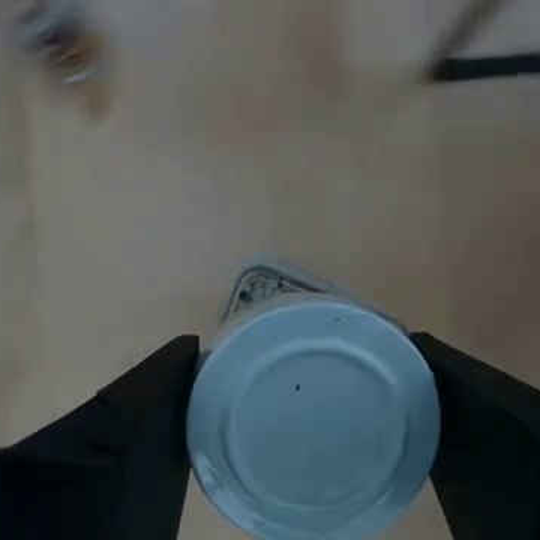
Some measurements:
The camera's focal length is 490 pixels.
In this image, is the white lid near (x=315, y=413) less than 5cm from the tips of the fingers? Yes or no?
Yes

